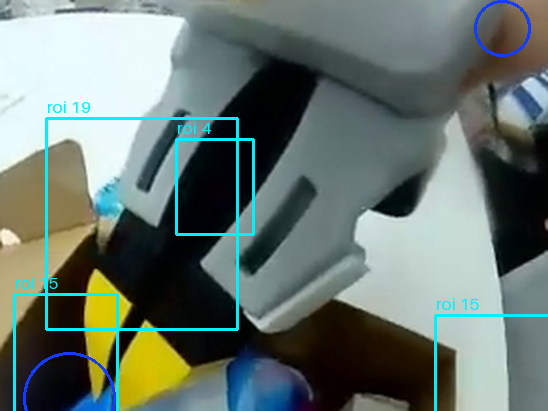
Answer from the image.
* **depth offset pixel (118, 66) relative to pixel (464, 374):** 285 mm
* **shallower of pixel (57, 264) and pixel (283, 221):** pixel (283, 221)
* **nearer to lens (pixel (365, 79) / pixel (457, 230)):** pixel (365, 79)
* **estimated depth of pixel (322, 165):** 91 mm
